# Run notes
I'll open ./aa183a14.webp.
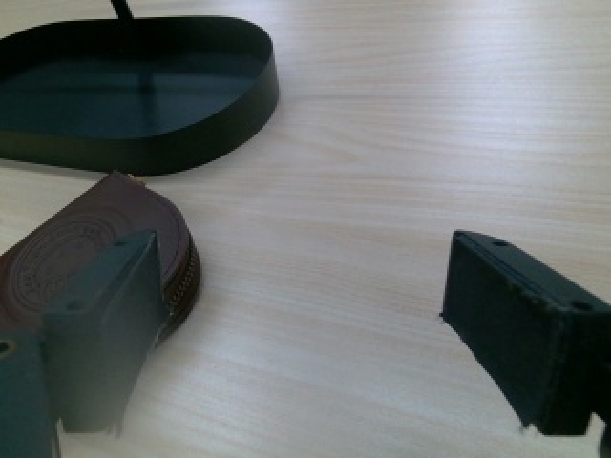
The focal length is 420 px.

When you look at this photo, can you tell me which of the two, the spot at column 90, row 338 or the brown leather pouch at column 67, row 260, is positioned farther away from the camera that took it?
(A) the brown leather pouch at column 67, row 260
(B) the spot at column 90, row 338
A
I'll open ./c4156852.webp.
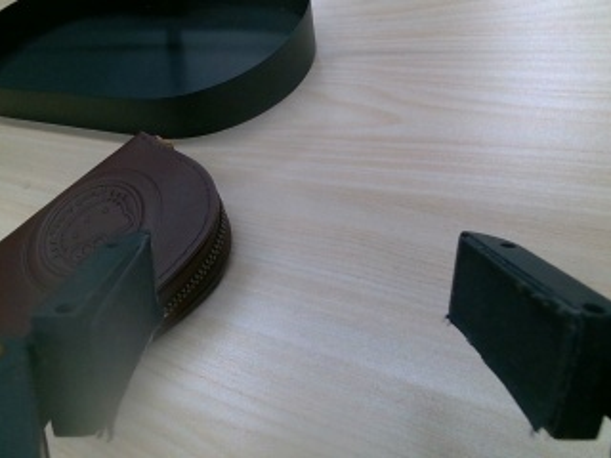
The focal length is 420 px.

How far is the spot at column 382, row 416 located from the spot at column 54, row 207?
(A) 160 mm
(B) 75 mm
A
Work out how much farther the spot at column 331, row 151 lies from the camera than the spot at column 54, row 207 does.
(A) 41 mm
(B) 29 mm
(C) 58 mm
A
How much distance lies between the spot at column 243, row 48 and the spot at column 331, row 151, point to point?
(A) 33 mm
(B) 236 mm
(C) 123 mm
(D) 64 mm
C
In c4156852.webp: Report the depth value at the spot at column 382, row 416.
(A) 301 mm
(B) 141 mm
B
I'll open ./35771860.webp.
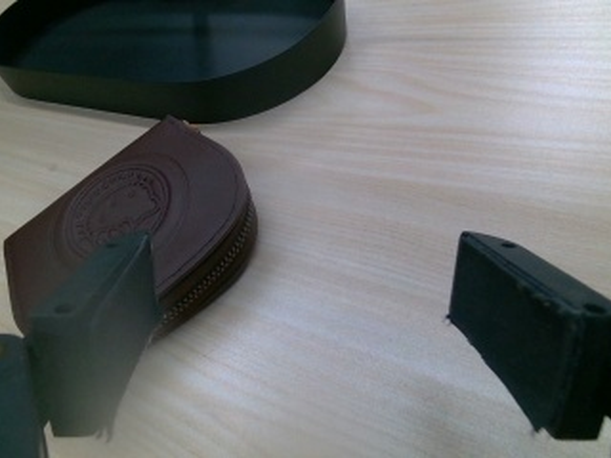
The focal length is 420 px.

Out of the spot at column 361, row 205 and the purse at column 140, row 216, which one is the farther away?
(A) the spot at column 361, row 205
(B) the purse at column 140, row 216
A
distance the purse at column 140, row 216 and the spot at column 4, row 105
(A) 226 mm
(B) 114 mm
A
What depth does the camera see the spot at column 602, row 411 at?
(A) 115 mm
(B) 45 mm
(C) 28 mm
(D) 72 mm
D
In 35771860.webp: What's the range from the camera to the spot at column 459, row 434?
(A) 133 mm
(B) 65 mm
A
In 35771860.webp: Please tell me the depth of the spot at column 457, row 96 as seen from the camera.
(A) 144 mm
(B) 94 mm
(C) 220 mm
C
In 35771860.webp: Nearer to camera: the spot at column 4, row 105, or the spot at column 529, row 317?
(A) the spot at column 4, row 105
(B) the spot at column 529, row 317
B
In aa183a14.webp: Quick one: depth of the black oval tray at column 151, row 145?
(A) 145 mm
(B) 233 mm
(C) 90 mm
B
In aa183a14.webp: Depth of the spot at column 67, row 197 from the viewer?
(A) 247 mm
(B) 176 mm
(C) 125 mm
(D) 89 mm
A
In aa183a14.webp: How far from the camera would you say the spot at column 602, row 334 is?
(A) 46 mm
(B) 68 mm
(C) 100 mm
B
